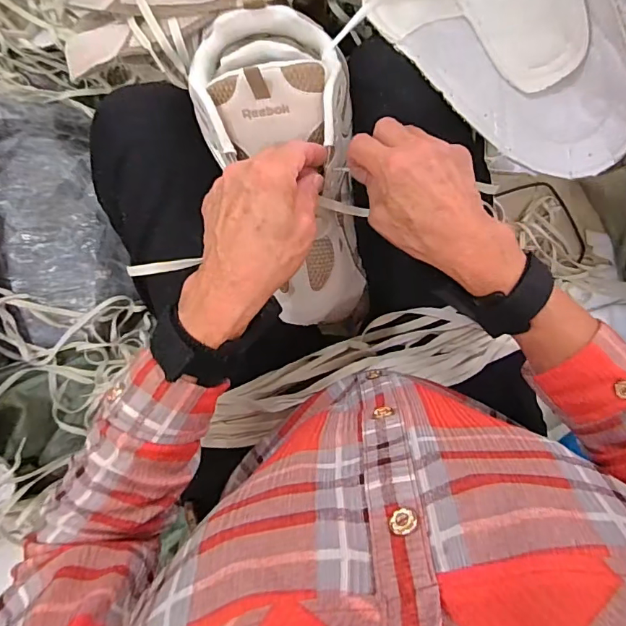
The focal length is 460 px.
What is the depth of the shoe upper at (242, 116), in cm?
37.7
